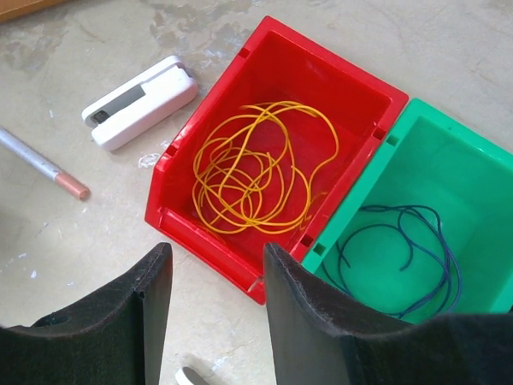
Operator: How far ahead of your fingertips is the red bin @ (304, 61), counting only the way the gripper faces? In centimetres, please. Round it. Tell me briefly.
Robot: Looking down the gripper's axis, the fingertips are behind the red bin @ (304, 61) by 17 cm.
Operator: Which side would I find the green bin @ (485, 163) on relative to my fingers, left or right? Tell me briefly.
Robot: In the photo, the green bin @ (485, 163) is found to the right of the gripper.
Operator: quick check: the red bin @ (304, 61) left or right of the tool tip
Tell me briefly.
Robot: With respect to the fingers, the red bin @ (304, 61) is located on the right.
